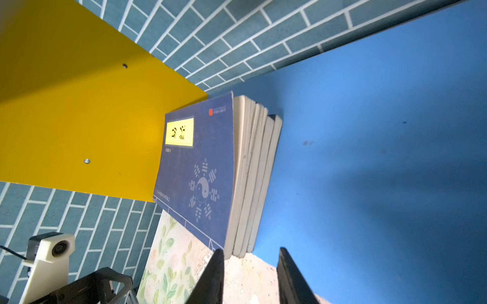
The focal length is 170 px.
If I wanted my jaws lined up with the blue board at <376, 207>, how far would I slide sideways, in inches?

3.5 inches right

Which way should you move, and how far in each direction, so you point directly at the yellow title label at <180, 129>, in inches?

3.5 inches left and 0.7 inches up

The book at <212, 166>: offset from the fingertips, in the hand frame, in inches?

1.3 inches left, 0.2 inches up and 3.4 inches forward

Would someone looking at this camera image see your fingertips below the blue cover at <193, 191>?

yes

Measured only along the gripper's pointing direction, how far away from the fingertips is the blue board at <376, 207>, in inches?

1.1 inches

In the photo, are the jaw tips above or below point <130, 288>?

above

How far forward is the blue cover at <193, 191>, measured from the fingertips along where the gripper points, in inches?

3.7 inches

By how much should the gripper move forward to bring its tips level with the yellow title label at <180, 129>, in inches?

6.4 inches

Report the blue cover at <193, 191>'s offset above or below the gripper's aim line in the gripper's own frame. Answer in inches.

1.1 inches down

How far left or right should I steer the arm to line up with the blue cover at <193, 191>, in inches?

2.3 inches left

